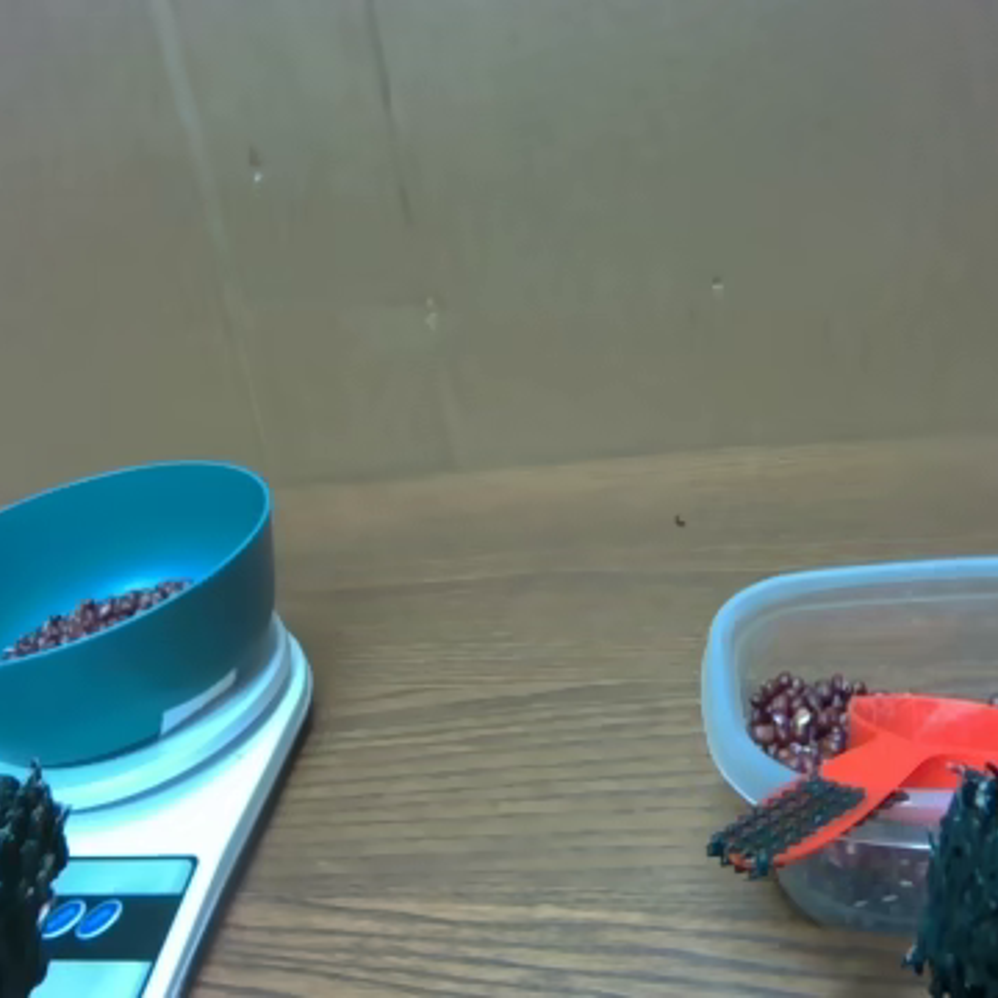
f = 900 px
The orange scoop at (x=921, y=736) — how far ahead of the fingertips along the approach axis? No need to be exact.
0.14 meters
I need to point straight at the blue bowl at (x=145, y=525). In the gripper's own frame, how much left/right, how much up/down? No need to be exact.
0.18 meters to the left and 0.13 meters down
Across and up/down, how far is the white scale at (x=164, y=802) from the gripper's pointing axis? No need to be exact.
0.13 meters to the left and 0.18 meters down
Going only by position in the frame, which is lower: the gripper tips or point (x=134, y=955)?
Point (x=134, y=955)
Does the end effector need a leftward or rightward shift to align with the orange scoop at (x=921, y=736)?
Right
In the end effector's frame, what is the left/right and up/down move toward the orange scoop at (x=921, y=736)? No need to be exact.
0.12 meters to the right and 0.11 meters down
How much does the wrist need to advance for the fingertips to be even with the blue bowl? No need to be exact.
0.33 meters
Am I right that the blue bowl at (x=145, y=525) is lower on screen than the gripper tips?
No
